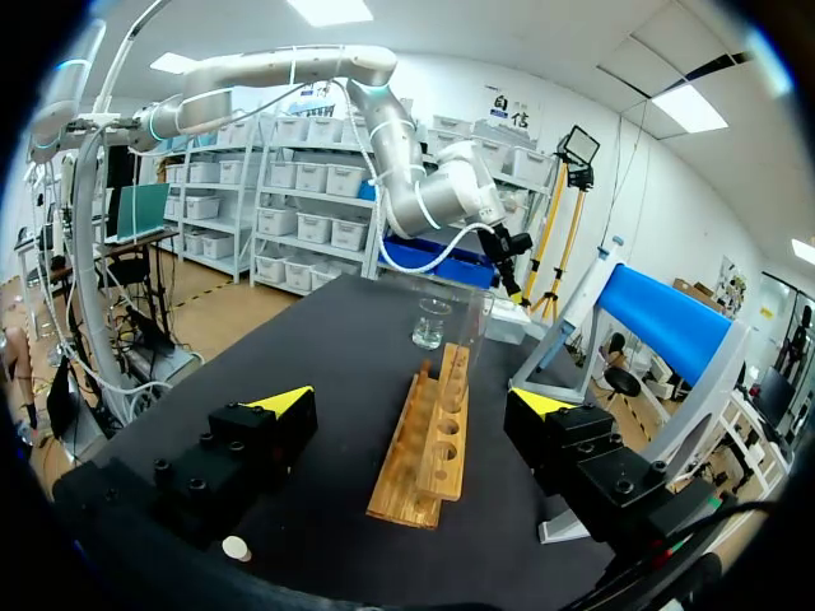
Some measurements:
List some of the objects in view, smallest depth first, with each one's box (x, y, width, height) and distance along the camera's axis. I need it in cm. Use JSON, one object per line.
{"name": "glass beaker", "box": [413, 298, 39, 52], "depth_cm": 50.5}
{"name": "white storage bin", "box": [511, 146, 43, 39], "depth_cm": 160.6}
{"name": "white storage bin", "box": [474, 137, 37, 36], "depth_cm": 165.7}
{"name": "white storage bin", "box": [433, 115, 38, 21], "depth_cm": 169.4}
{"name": "white storage bin", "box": [427, 130, 39, 25], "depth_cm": 173.7}
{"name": "white storage bin", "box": [273, 117, 36, 26], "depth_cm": 178.7}
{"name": "white storage bin", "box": [307, 117, 36, 28], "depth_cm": 179.4}
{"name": "white storage bin", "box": [341, 117, 30, 32], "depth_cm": 179.6}
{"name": "white storage bin", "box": [326, 164, 39, 33], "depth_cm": 182.2}
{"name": "white storage bin", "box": [295, 163, 32, 29], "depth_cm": 189.6}
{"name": "white storage bin", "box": [219, 160, 41, 26], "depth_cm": 192.3}
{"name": "white storage bin", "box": [266, 162, 31, 26], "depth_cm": 195.0}
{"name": "white storage bin", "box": [188, 162, 32, 21], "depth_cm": 201.3}
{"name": "white storage bin", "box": [257, 209, 41, 26], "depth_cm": 202.9}
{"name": "white storage bin", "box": [331, 219, 37, 32], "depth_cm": 203.6}
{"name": "white metal shelf", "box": [255, 232, 110, 30], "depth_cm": 203.9}
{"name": "white storage bin", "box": [297, 211, 35, 32], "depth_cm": 203.9}
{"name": "white storage bin", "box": [311, 262, 48, 28], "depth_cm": 207.9}
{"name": "white storage bin", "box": [186, 196, 34, 24], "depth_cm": 216.5}
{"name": "white storage bin", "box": [201, 232, 33, 28], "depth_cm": 228.9}

